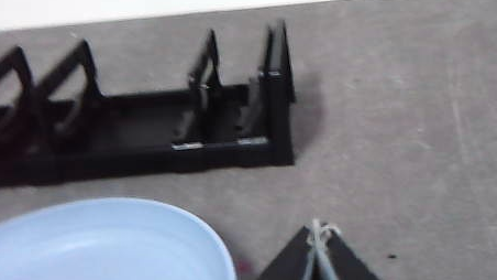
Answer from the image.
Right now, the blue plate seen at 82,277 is 22.6 cm from the gripper tips.
